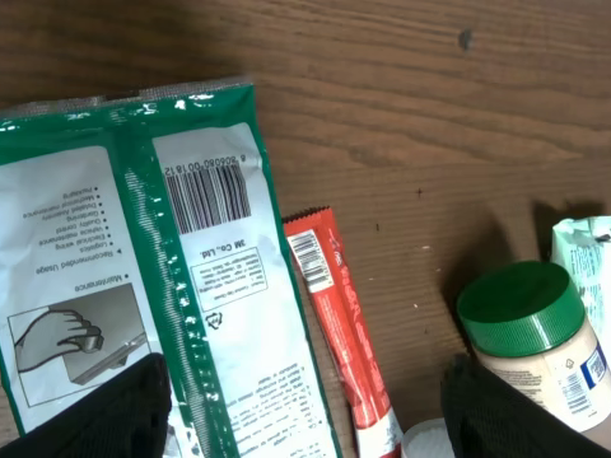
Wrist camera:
Operator: What's the lateral misalignment of the red wrapper at <311, 230> relative to the jaws?
Robot: right by 0.4 centimeters
Operator: Are my fingertips within 6 centimeters of the green-and-white package at <107, 192>?
A. Yes
B. No
Robot: B
Operator: How much does the wrist need to advance for the fingertips to be even with the red wrapper at <311, 230>?
A. 4.7 centimeters
B. 13.3 centimeters
C. 7.9 centimeters
D. 22.3 centimeters
Robot: B
